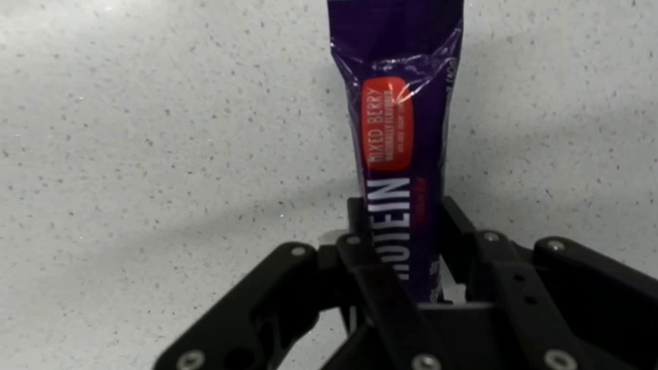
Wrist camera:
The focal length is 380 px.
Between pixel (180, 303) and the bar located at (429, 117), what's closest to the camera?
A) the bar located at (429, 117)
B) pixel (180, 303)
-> A
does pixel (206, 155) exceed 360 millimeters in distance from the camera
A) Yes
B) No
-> B
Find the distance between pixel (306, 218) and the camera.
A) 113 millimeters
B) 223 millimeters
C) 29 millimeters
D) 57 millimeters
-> B
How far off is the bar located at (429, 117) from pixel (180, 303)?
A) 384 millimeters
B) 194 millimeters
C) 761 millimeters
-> B
